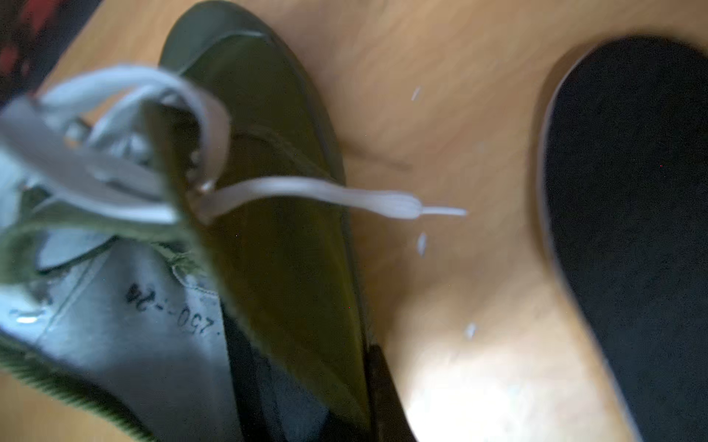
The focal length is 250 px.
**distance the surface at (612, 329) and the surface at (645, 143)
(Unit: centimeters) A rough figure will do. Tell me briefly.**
Straight line: 7 centimeters.

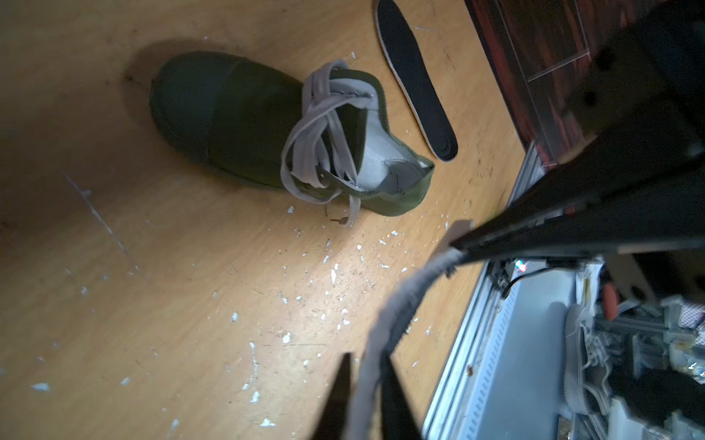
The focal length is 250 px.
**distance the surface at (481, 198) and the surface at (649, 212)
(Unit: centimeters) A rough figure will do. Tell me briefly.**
Straight line: 43 centimeters.

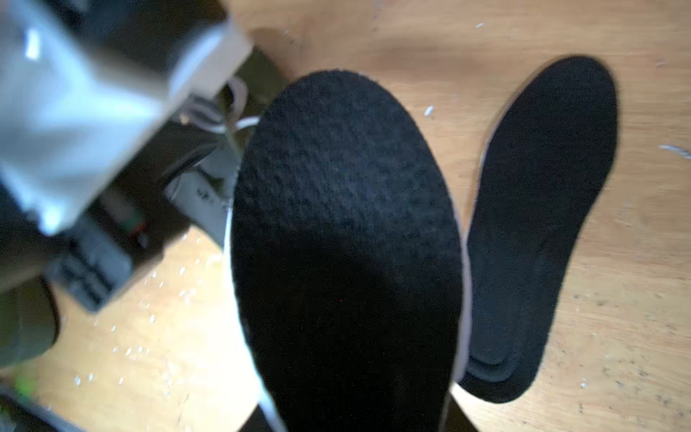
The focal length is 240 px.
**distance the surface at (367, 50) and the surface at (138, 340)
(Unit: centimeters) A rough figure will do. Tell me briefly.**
Straight line: 39 centimeters.

